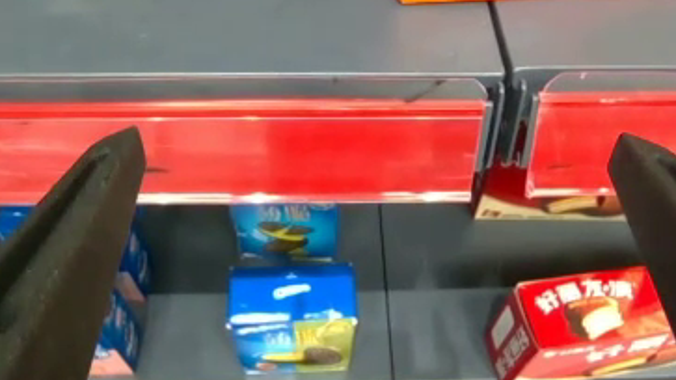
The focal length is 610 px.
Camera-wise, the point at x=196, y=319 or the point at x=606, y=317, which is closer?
The point at x=606, y=317 is in front.

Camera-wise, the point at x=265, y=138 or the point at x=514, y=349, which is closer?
The point at x=265, y=138 is in front.

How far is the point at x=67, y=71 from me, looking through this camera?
Around 0.214 m.

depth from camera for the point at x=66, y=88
0.213 m, roughly.

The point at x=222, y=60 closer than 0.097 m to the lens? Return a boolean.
False

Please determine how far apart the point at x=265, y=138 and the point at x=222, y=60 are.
I'd say 0.032 m.

